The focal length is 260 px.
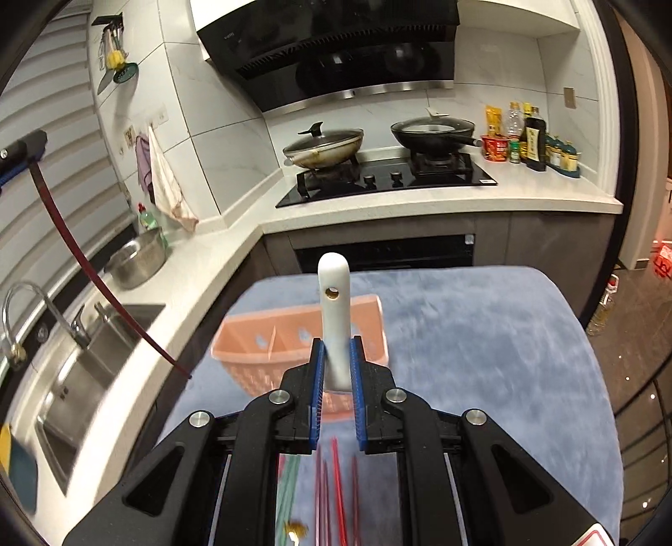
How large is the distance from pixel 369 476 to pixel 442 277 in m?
0.382

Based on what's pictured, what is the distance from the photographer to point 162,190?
0.737 meters

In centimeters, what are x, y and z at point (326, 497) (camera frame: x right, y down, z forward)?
(-1.4, 25.1, 22.7)

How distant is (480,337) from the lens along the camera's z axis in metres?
0.347

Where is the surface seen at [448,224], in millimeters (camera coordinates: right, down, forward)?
(332, -171, 715)

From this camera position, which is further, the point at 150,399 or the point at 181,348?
the point at 181,348

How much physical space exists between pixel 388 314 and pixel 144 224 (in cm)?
100.0

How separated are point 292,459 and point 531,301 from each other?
0.460 m

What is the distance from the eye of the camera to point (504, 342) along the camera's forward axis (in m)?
0.327

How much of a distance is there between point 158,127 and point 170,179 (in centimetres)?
20.8

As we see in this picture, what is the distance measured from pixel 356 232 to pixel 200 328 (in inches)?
20.47

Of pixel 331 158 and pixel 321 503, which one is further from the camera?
pixel 331 158

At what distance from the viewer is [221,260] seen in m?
0.669

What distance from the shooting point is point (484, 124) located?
0.927 m

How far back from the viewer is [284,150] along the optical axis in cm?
91.7

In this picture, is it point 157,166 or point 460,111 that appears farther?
point 460,111

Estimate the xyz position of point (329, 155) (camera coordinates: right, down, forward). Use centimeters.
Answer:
(-3.0, -44.5, 84.0)

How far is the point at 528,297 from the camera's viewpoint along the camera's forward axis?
382 millimetres

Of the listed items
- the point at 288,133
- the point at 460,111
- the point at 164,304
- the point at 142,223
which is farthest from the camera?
the point at 288,133

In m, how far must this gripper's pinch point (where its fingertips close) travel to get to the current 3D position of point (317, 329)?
0.177

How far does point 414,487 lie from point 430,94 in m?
1.310

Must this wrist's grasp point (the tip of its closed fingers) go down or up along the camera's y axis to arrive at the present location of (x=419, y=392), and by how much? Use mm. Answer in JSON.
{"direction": "down", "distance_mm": 109}

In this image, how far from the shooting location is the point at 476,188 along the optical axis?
2.245 ft

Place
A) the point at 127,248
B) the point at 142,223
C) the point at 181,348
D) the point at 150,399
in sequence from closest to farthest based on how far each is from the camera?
the point at 150,399 < the point at 181,348 < the point at 127,248 < the point at 142,223

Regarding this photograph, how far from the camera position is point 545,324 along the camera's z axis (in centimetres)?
32.1

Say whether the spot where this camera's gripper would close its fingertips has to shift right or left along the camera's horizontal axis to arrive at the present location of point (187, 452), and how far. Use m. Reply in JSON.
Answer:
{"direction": "left", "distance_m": 0.038}

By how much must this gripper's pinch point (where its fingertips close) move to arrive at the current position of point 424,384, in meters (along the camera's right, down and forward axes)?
(0.116, 0.101, 0.189)
